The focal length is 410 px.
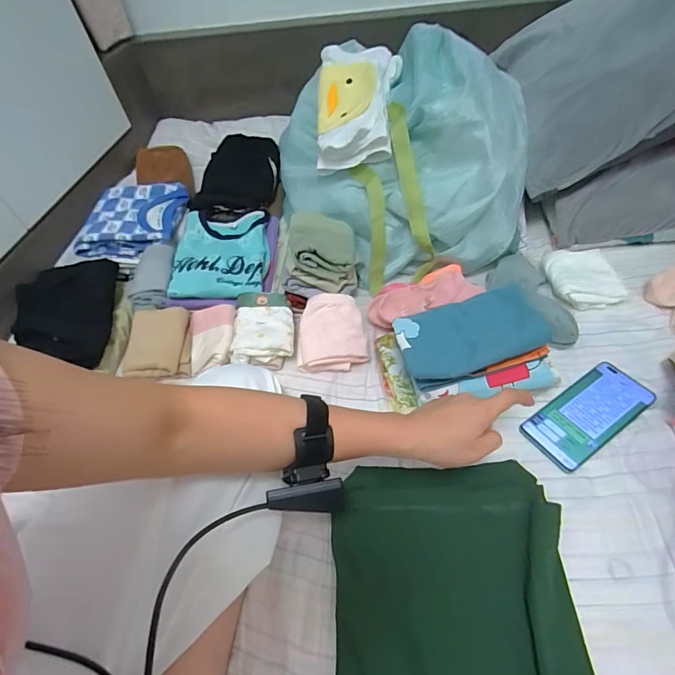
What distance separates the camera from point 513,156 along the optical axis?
613 millimetres

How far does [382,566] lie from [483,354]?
0.249 m

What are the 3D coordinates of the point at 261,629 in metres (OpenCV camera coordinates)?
(-0.078, 0.297, 0.420)

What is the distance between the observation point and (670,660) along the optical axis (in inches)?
14.30

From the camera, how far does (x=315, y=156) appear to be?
0.692 meters

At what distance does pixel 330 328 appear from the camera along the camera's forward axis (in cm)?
58.4

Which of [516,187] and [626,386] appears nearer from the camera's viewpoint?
[626,386]

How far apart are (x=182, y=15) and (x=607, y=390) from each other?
128.4cm

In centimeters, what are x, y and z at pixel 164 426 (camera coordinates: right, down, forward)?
(-13.2, 6.8, 31.6)

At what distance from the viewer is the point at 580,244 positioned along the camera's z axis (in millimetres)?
660

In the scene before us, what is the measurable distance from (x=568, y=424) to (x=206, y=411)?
1.392 ft

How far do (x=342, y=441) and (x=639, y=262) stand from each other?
579mm

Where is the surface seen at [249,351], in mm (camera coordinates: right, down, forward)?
(-124, 20, 582)

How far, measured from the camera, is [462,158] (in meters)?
0.588

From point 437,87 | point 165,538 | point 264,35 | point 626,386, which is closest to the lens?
point 165,538

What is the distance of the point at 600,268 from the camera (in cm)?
62.9

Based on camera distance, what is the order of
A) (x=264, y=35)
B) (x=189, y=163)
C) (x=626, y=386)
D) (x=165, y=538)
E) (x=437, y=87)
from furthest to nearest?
(x=189, y=163)
(x=264, y=35)
(x=437, y=87)
(x=626, y=386)
(x=165, y=538)

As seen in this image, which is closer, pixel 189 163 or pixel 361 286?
pixel 361 286

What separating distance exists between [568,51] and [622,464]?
0.624 meters

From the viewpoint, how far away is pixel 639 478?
0.456 m

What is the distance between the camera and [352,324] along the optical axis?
593mm

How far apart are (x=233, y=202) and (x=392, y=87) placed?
0.345 m
